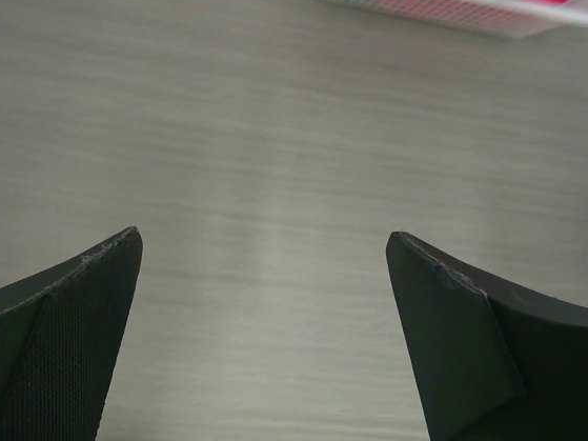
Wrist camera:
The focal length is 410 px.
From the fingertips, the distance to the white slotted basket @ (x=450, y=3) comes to 16.1 inches.
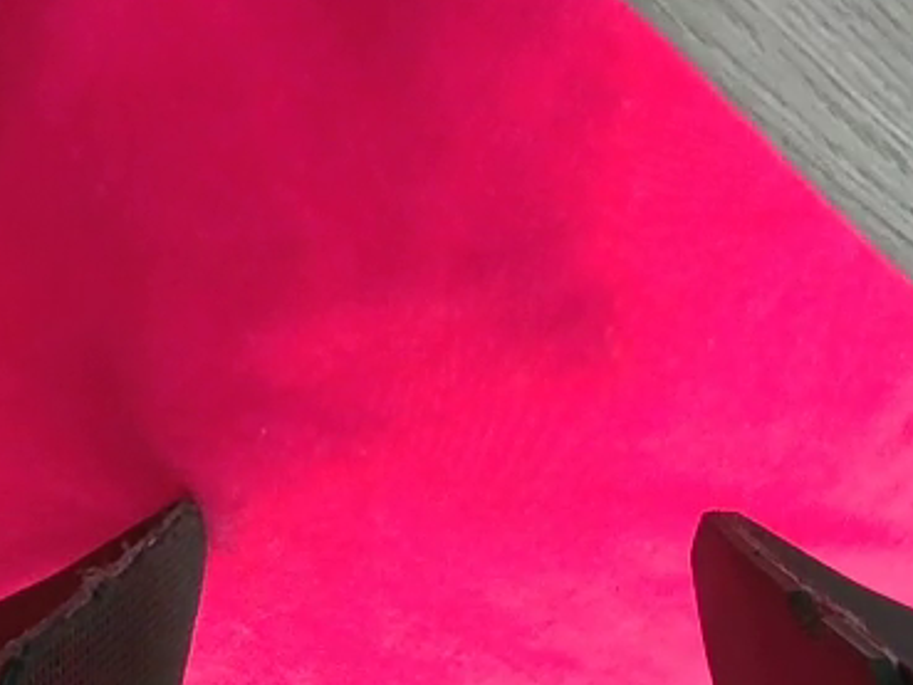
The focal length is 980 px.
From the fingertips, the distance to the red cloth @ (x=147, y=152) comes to 2.7 inches.
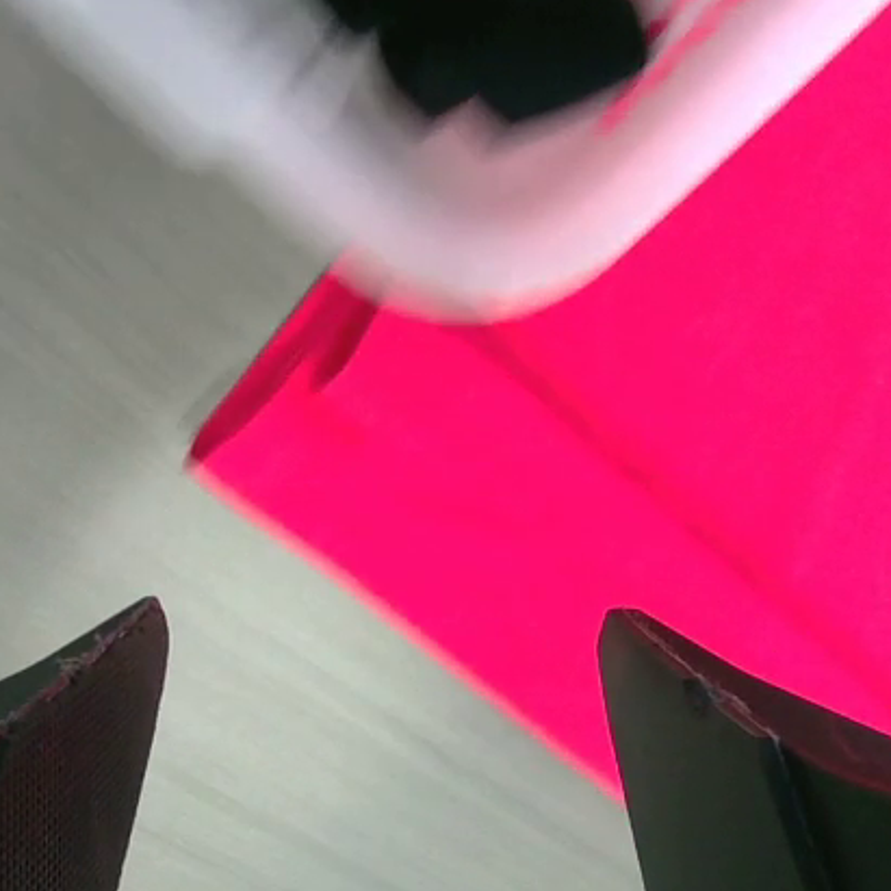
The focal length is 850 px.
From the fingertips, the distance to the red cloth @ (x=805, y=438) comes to 8.3 inches.
